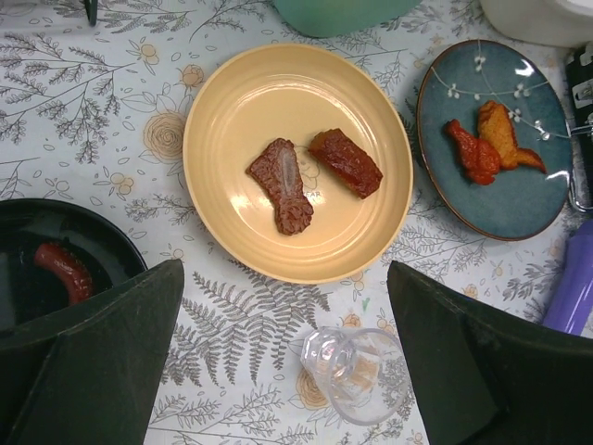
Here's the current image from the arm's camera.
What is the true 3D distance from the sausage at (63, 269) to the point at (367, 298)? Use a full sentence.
Measured point to point, the sausage at (63, 269) and the point at (367, 298) are 0.241 m apart.
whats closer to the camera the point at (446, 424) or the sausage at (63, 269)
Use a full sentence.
Looking at the point at (446, 424) and the sausage at (63, 269), what sits nearer the lens is the point at (446, 424).
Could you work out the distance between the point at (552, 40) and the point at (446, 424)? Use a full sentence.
Between the point at (552, 40) and the point at (446, 424), the distance is 0.505 m.
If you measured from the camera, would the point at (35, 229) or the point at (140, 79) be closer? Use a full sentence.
Of the point at (35, 229) and the point at (140, 79), the one in front from the camera's view is the point at (35, 229).
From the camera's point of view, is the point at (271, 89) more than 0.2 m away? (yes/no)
yes
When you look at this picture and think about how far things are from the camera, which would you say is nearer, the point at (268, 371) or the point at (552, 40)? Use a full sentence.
Of the point at (268, 371) and the point at (552, 40), the lower depth value goes to the point at (268, 371).
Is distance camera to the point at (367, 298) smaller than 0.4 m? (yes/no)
yes
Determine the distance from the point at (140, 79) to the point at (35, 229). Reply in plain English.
Straight-line distance, the point at (140, 79) to the point at (35, 229): 0.136 m.
